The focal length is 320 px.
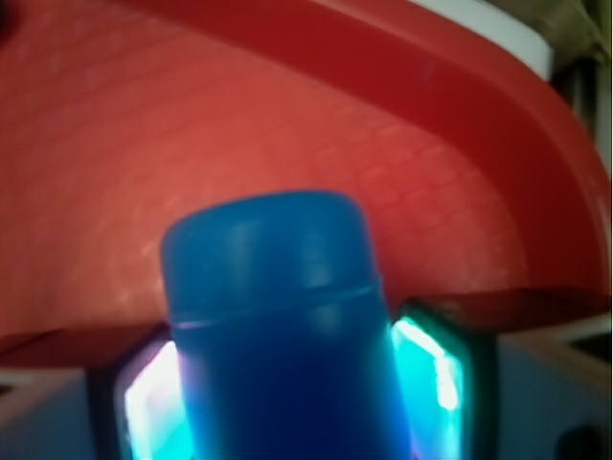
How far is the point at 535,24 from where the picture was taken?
0.094 m

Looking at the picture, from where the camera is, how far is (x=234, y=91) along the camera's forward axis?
79mm

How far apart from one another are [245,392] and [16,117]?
8.7 cm

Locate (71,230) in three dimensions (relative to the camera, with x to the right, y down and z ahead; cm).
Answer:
(-5.2, -0.1, 7.2)

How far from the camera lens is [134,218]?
0.244 feet

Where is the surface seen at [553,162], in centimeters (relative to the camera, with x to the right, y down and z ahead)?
(5.9, -1.6, 6.6)

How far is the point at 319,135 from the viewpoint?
0.263 ft

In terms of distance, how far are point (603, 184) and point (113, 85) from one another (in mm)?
117

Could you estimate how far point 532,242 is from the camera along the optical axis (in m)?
0.076

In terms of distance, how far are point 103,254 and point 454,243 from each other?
0.284 feet

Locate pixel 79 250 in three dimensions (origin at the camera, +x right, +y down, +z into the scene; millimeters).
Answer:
(-50, 4, 72)

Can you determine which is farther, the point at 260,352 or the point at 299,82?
the point at 299,82

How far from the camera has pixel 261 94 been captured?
0.080 meters

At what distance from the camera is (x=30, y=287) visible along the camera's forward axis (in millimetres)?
70

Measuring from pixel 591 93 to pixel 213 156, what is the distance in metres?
0.122

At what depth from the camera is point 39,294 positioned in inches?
2.76

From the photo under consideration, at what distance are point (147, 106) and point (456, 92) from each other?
7.5 cm

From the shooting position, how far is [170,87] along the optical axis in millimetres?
78

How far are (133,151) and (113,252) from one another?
0.025 meters
